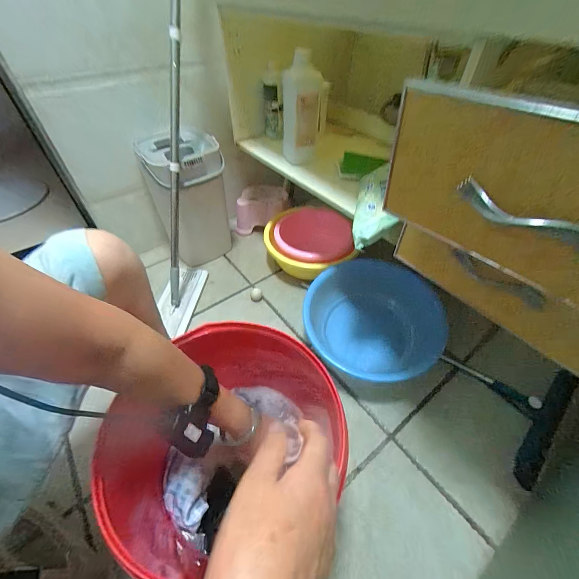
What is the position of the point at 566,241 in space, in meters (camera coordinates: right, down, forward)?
(0.259, -0.045, 0.270)

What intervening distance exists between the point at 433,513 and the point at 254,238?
3.211 feet

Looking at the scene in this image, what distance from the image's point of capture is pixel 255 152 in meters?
0.837

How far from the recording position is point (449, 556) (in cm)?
54.2

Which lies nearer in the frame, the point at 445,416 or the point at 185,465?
the point at 185,465

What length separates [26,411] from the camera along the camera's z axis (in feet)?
1.187

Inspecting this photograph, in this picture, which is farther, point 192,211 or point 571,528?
point 192,211

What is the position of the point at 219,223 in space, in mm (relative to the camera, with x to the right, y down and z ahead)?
(-261, -246, 1082)

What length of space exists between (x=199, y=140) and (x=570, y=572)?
4.192 ft

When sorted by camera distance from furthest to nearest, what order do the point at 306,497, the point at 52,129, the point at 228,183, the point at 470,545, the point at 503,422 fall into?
1. the point at 228,183
2. the point at 52,129
3. the point at 503,422
4. the point at 470,545
5. the point at 306,497

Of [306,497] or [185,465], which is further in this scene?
[185,465]

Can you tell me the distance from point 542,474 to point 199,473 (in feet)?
2.401

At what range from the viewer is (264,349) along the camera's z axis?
0.450m

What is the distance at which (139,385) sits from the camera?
313 mm

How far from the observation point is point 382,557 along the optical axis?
553 millimetres

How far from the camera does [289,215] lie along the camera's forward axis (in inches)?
43.42

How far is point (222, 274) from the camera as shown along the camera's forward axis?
3.445 feet

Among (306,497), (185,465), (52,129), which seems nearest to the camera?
(306,497)

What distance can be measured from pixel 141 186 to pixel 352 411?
3.056 ft

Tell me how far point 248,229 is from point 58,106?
25.81 inches

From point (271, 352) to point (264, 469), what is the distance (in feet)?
0.831

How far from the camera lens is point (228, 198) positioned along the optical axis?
115.5 centimetres

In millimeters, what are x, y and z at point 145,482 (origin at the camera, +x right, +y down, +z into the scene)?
(-241, 321, 482)
